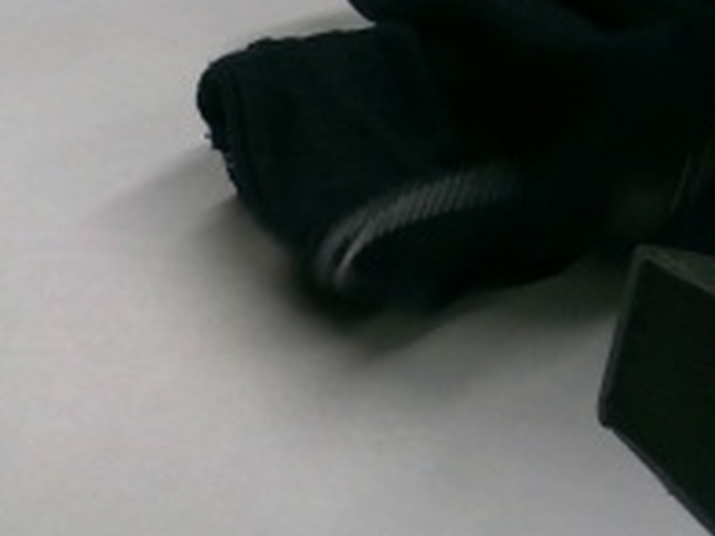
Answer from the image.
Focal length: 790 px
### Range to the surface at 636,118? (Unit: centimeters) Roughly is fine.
20 cm

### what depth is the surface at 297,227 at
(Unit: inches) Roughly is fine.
8 in

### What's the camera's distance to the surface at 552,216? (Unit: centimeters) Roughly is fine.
21 cm

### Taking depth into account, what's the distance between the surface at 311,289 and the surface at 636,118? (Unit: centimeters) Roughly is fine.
8 cm

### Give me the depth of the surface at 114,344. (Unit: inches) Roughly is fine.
7 in

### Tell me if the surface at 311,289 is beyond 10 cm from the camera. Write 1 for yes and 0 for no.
1

